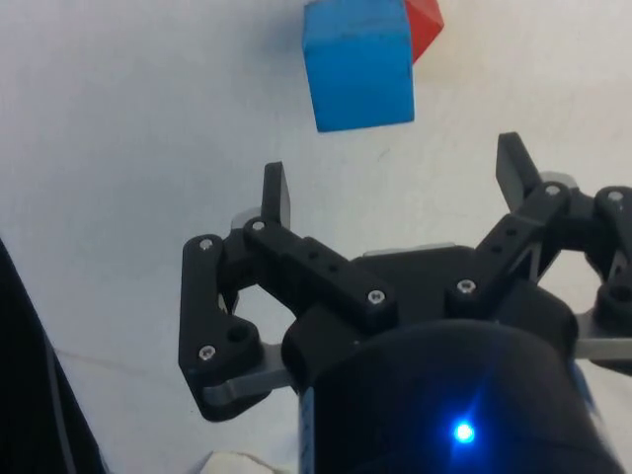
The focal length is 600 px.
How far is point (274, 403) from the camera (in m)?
0.65
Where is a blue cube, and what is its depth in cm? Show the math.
Location: (356, 39)
Edge pixels: (306, 66), (410, 61)
Apparent size = sqrt((410 - 306)^2 + (66 - 61)^2) = 104 px
Actual size ≈ 4.8 cm
Depth = focal length * actual size / apparent size = 600 * 4.8 / 104 = 27.7 cm
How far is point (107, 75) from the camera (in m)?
0.39
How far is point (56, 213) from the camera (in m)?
0.47
